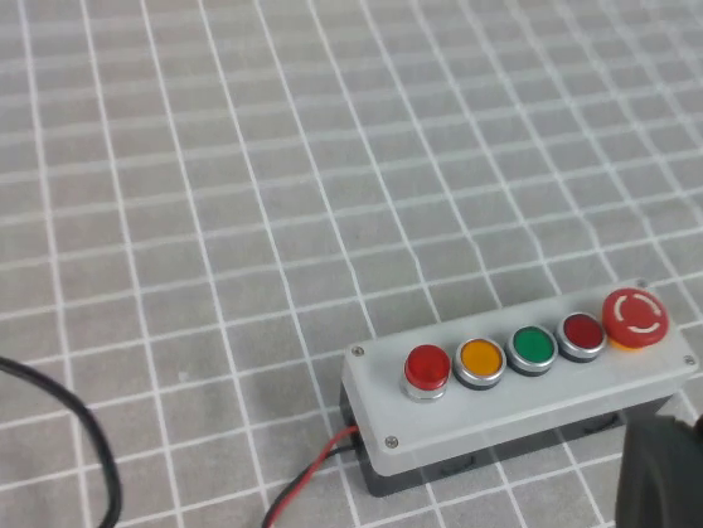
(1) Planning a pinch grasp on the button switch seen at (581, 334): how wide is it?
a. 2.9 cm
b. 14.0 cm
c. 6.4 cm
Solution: a. 2.9 cm
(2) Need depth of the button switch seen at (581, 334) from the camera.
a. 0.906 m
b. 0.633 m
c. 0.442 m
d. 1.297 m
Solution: c. 0.442 m
